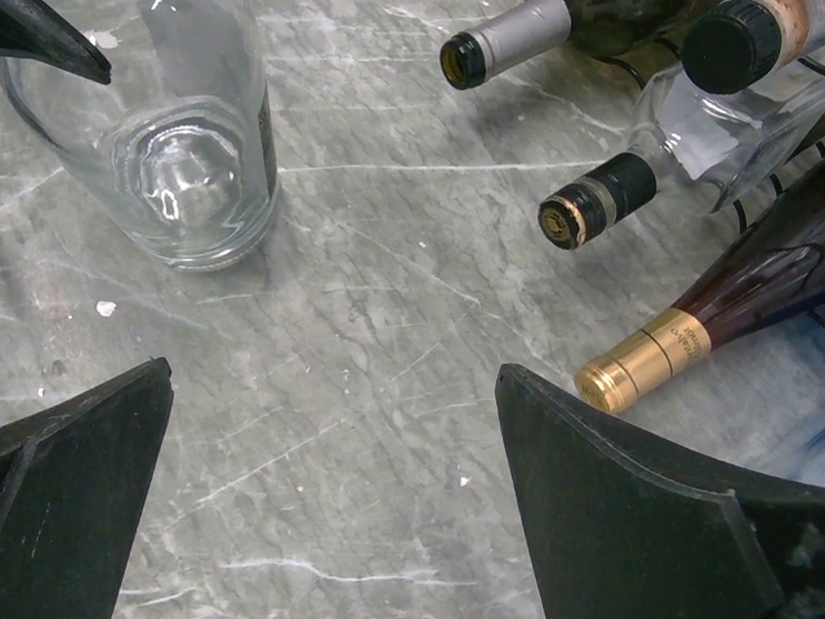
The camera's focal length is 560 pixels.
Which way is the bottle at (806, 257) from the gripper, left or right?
right
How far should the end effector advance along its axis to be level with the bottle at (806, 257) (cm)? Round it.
~12 cm
